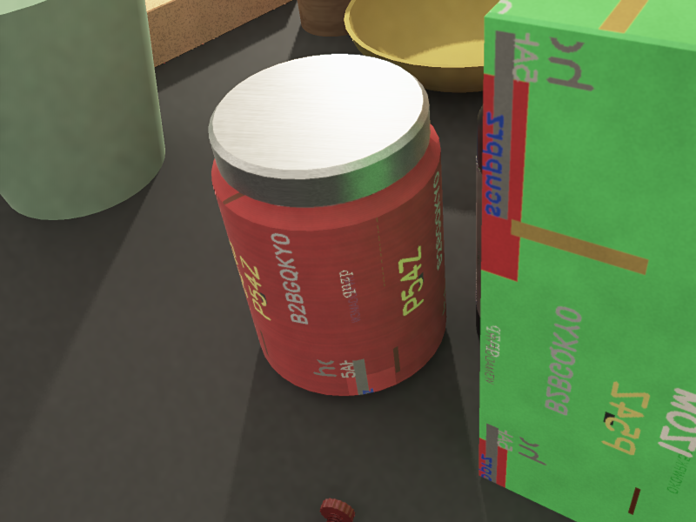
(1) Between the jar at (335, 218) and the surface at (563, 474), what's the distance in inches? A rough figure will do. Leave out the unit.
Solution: 4
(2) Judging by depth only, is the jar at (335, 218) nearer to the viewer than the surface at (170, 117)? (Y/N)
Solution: Y.
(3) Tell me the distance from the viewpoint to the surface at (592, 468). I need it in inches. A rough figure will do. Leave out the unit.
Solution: 9
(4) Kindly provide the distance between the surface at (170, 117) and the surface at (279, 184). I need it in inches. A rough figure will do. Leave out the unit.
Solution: 11
